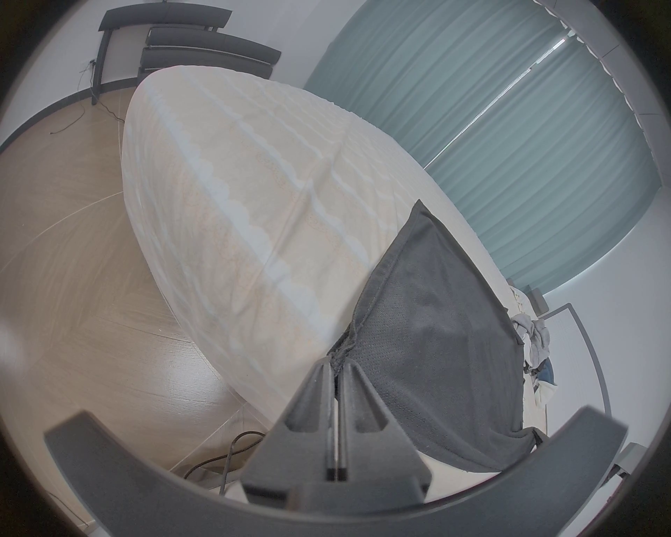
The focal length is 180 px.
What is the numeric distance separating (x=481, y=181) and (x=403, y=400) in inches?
70.53

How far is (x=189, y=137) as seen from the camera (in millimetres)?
120

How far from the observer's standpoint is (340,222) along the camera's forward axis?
171 millimetres

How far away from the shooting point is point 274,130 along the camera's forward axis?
194 mm

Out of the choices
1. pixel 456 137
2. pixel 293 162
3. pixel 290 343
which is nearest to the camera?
pixel 290 343

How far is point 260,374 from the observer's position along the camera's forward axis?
0.133 meters

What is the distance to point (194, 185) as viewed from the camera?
0.370ft

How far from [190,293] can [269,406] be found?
139 mm

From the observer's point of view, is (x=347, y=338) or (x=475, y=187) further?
(x=475, y=187)

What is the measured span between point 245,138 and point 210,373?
18.61 inches

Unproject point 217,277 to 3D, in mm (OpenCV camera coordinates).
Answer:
(-82, 6, 114)

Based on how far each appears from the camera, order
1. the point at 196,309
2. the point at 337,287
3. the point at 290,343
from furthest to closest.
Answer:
1. the point at 196,309
2. the point at 337,287
3. the point at 290,343

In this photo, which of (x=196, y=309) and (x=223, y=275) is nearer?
(x=223, y=275)

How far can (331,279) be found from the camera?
132 mm

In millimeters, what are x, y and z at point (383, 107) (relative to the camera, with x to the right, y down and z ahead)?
(459, -1519, 1321)

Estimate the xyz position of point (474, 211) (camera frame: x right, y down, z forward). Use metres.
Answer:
(1.228, -0.499, 1.301)

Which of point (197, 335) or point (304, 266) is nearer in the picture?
point (304, 266)

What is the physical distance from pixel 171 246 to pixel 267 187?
0.107 metres

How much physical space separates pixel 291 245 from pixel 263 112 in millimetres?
246

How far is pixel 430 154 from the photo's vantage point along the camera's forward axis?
130.6cm

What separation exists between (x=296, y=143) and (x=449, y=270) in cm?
29.8

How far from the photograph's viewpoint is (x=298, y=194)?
0.156m

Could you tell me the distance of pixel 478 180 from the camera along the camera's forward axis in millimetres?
1182
